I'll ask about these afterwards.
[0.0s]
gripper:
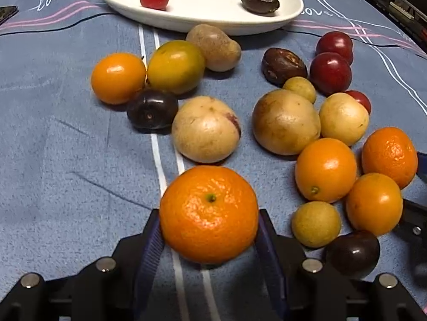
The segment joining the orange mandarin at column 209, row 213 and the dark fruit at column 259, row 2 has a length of 10 inches.
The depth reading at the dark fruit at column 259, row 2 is 11 inches.
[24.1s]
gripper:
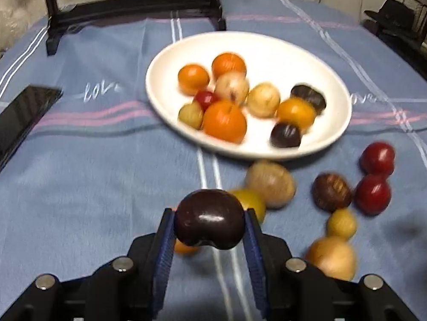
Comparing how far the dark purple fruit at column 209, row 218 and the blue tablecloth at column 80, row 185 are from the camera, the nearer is the dark purple fruit.
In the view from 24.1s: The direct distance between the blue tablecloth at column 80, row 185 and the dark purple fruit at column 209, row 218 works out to 7 inches.
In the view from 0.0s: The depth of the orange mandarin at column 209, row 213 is 4 inches.
